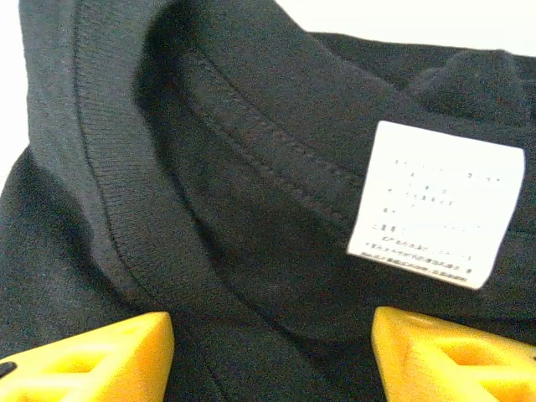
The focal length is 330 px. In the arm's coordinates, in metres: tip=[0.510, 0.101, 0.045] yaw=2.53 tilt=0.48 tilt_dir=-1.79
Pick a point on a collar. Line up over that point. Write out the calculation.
Collar: pixel (105, 176)
Where the gripper would land: (273, 324)
Error right in the image ≈ -0.038 m
Error up in the image ≈ 0.043 m
Image right, in the arm's axes = (cos(yaw), sin(yaw)) = (cos(2.53), sin(2.53)) = (-0.819, 0.574)
Image up, in the arm's axes = (-sin(yaw), cos(yaw)) = (-0.574, -0.819)
Move = error right × image right + error up × image up = -0.038 × (-0.819, 0.574) + 0.043 × (-0.574, -0.819) = (0.006, -0.057) m
Target = tip + move = (0.510, 0.101) + (0.006, -0.057) = (0.516, 0.044) m
Distance to move = √(0.006² + (-0.057)²) = 0.057 m
Already lined up (within 0.02 m)? 0.057 ≥ 0.02, so no
